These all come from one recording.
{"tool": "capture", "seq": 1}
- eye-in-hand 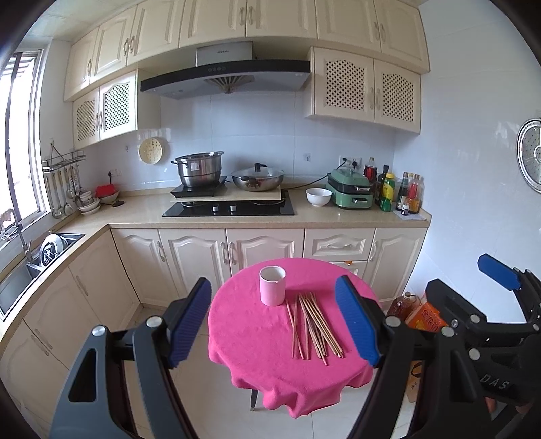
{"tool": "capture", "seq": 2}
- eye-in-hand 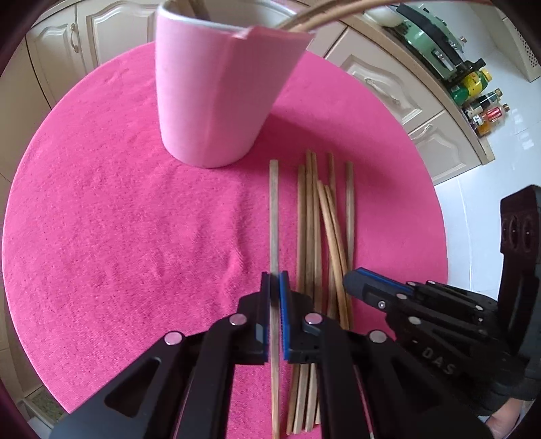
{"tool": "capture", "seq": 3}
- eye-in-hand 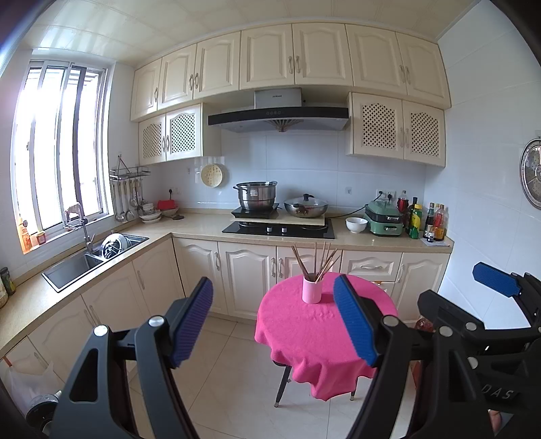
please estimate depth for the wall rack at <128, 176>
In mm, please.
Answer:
1483
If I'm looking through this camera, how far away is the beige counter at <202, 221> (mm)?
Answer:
1654
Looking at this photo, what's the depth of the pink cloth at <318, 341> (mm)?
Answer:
593
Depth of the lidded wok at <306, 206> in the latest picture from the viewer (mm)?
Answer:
1318
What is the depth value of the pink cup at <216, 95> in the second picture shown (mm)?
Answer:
78
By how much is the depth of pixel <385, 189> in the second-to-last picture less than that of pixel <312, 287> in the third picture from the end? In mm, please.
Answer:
492
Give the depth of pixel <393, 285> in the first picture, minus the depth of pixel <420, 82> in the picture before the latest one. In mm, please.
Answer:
871
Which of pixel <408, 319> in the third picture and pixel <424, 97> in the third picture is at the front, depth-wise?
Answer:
pixel <424, 97> in the third picture
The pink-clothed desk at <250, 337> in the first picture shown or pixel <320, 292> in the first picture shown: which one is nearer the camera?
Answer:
pink-clothed desk at <250, 337> in the first picture shown
